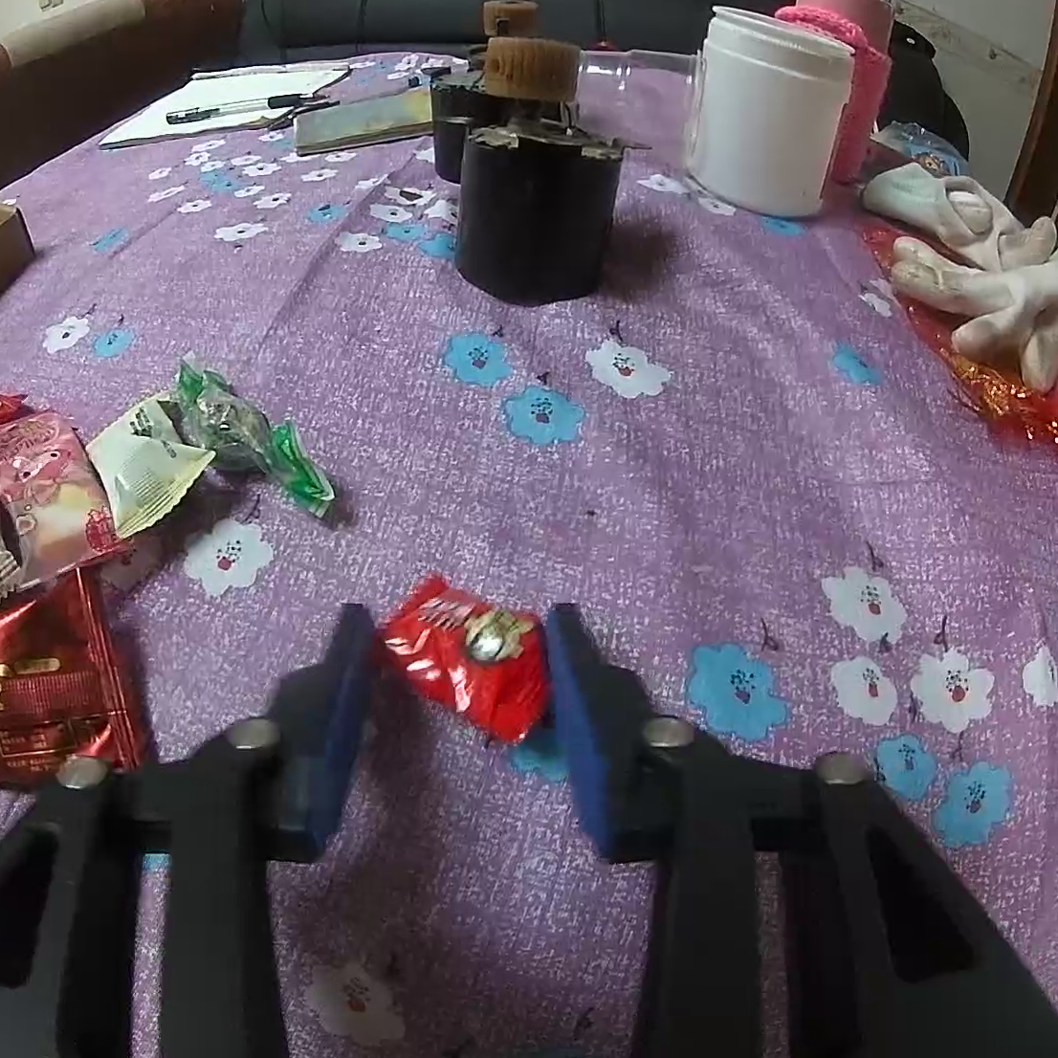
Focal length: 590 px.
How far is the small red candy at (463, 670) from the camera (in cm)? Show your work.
Physical size ≈ 2.3 cm
Endpoints: (443, 705), (502, 607)
Size in the image = sqrt((502 - 443)^2 + (705 - 607)^2) = 114 px
Distance = focal length * physical size / size in the image = 590 * 2.3 / 114 = 11.9 cm
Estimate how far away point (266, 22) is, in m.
1.15
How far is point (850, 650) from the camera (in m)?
0.12
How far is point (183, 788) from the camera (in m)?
0.06
